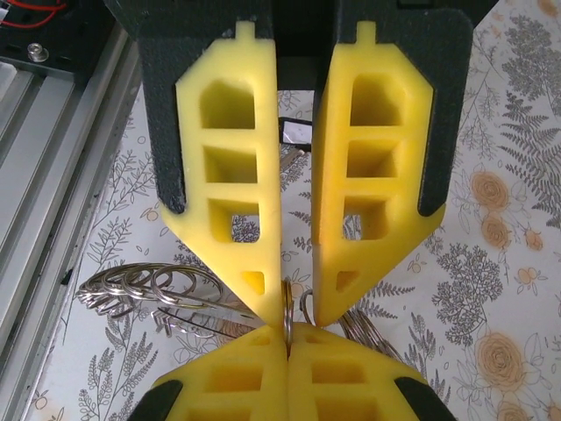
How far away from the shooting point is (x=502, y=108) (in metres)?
0.36

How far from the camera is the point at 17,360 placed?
203 millimetres

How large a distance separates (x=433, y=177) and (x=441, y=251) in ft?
0.77

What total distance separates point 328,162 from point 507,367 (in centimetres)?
27.6

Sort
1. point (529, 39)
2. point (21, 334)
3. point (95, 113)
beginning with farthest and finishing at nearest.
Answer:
point (529, 39) → point (95, 113) → point (21, 334)

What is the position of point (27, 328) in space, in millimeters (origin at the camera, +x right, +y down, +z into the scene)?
(-159, 74, 211)

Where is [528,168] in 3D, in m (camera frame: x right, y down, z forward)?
(0.243, -0.041, 0.336)

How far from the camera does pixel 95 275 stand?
212 millimetres

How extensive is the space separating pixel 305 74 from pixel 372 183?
0.177ft

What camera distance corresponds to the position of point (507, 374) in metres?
0.25

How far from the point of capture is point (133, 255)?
0.749 ft

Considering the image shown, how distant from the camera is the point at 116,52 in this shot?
0.940 feet

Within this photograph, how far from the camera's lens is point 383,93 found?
0.07 m

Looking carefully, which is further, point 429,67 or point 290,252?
point 290,252

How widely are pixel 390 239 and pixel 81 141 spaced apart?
256 millimetres

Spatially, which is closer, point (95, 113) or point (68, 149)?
point (68, 149)

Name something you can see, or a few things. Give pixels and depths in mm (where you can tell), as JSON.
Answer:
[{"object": "floral table", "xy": [490, 263], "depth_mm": 286}, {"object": "thin keyring", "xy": [287, 305]}]

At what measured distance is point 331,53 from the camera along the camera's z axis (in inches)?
2.68
